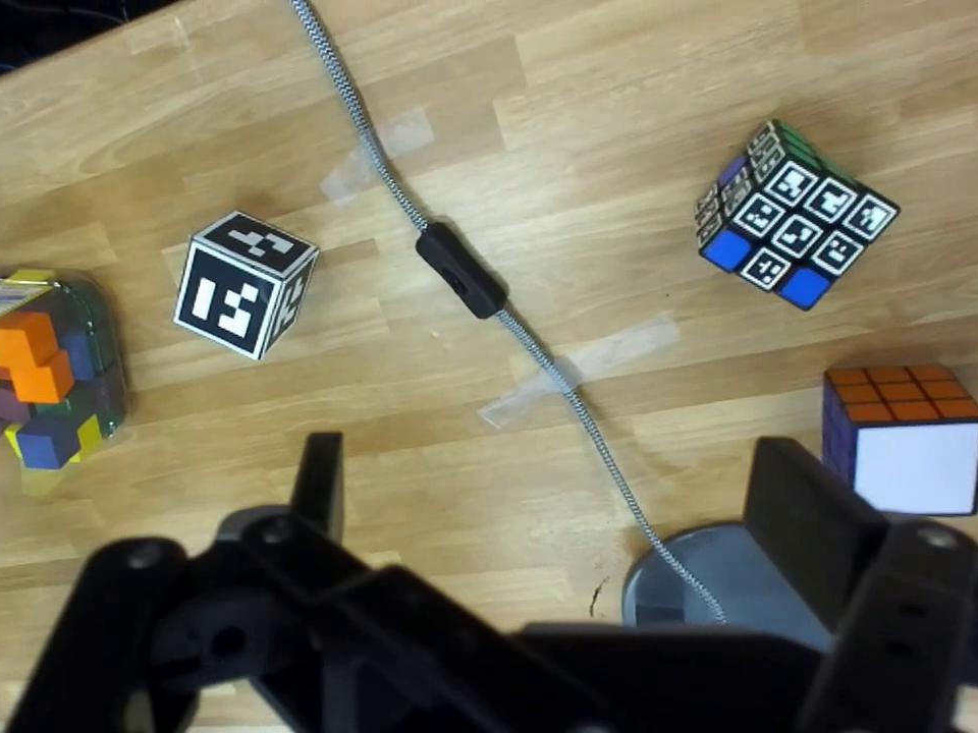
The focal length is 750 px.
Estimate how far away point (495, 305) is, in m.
0.415
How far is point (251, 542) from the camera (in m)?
0.112
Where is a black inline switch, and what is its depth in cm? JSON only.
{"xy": [482, 293], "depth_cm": 41.1}
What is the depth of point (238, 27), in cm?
39.6
